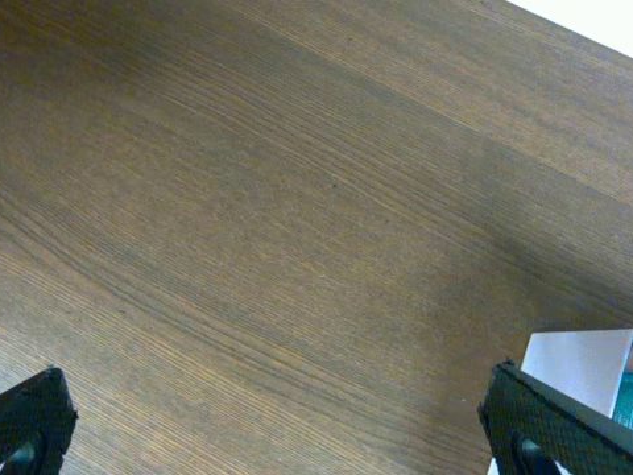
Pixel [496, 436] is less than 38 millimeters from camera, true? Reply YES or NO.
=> NO.
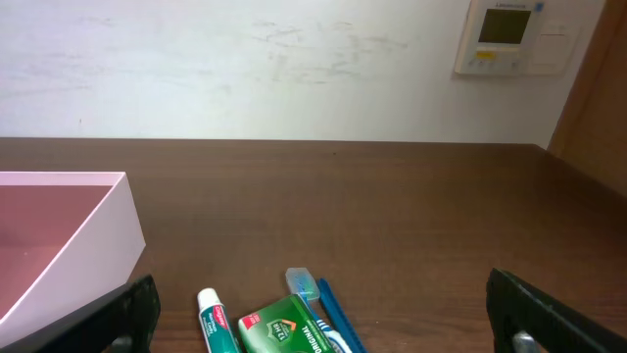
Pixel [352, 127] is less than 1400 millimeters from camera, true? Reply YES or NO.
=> YES.
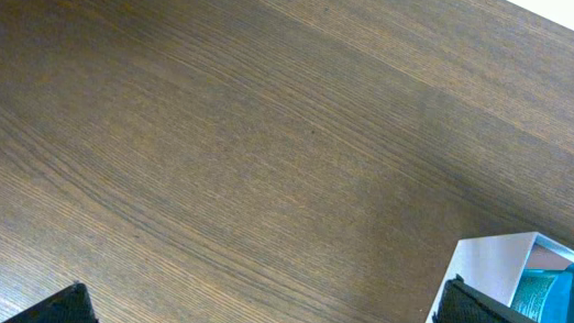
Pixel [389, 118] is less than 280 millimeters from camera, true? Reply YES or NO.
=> NO.
